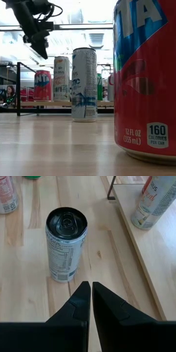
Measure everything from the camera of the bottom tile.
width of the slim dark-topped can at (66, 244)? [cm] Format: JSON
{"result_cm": 5.1}

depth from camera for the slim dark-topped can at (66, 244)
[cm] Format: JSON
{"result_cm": 20.8}

